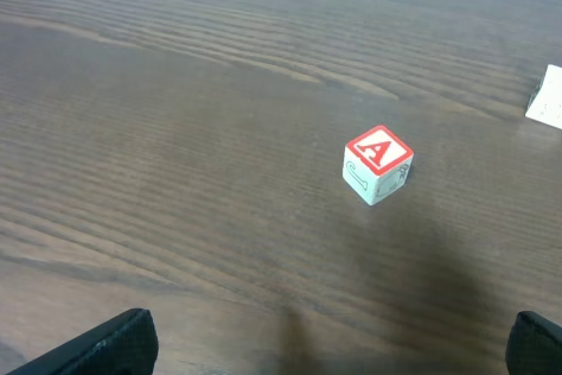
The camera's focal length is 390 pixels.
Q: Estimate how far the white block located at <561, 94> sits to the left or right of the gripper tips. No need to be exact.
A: right: 6 inches
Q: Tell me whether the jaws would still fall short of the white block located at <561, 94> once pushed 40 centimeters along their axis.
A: no
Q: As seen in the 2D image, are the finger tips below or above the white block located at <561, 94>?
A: below
